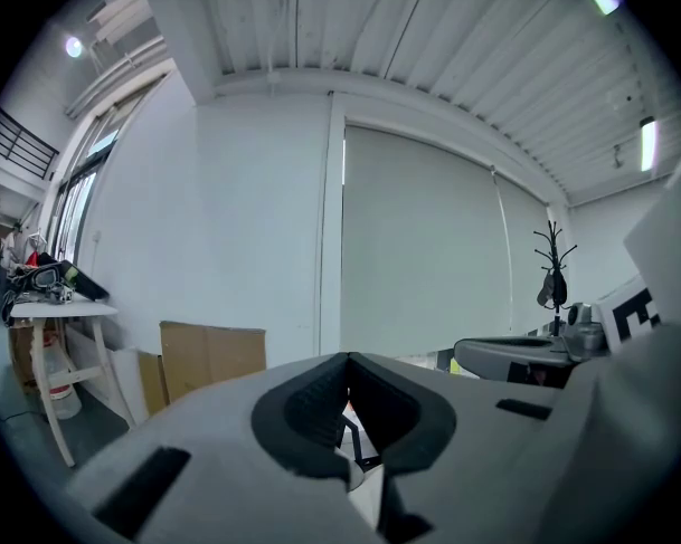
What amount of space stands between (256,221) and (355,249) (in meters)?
0.601

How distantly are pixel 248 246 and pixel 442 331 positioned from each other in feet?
4.557

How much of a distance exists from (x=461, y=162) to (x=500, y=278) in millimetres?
1226

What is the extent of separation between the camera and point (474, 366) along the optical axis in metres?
0.120

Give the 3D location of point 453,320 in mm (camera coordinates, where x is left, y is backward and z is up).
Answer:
(-869, -1124, -373)

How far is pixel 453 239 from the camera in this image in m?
1.187

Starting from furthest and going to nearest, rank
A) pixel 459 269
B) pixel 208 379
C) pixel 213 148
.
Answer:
1. pixel 459 269
2. pixel 213 148
3. pixel 208 379

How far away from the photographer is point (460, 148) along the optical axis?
1247mm

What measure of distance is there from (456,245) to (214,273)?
166.0cm

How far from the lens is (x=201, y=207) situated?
2.539ft

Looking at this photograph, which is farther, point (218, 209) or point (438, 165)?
point (438, 165)

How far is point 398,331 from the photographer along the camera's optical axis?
3.481 feet

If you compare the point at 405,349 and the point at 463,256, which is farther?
the point at 463,256

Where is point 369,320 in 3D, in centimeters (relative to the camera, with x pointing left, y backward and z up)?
(-18.5, -104.2, -30.8)

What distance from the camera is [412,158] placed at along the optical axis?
3.975 ft

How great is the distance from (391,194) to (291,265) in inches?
34.71

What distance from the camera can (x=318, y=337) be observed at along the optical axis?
80.2cm

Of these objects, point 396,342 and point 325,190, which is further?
point 396,342

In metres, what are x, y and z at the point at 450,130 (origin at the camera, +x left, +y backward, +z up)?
(-1.025, -1.133, 1.352)

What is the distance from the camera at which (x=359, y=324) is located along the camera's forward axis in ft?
3.381

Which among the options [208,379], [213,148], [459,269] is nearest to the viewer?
[208,379]

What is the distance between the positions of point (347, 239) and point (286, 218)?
40.2 centimetres

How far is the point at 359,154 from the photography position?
1.145 meters
